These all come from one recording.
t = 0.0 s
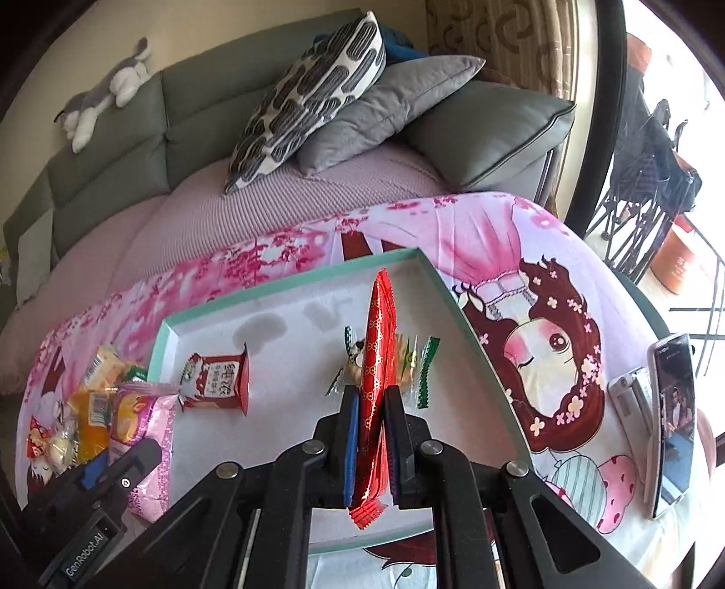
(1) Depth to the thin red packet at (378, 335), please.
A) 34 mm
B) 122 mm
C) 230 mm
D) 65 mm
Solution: B
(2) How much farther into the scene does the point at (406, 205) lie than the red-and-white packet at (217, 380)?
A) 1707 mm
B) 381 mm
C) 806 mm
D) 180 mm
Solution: D
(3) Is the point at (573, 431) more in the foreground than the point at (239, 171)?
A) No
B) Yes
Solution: B
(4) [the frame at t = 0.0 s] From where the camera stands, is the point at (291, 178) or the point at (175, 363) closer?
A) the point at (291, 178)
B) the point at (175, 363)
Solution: B
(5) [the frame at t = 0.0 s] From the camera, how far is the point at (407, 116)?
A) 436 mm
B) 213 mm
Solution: A
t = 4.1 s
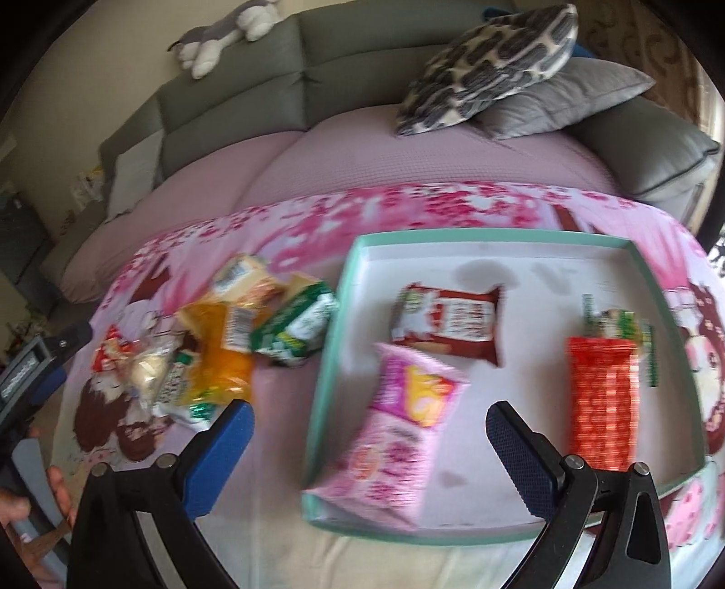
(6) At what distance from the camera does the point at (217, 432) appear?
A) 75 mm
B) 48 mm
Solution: A
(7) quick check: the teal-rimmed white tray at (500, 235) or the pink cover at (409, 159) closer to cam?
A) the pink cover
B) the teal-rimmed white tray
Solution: B
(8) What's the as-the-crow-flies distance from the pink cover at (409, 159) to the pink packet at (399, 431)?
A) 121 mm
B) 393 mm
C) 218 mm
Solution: B
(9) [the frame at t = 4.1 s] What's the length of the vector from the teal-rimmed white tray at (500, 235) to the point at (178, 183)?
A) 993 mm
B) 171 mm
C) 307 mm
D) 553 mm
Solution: A
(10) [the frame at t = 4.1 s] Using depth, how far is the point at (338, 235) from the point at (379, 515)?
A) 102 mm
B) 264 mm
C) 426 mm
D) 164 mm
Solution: B
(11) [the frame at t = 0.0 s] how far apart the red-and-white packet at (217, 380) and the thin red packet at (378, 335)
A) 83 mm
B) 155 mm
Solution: B
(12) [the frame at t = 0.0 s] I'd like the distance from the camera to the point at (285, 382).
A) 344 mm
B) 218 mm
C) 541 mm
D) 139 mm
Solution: B
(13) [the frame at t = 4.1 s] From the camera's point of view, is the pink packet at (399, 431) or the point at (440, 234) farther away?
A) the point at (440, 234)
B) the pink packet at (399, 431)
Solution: A
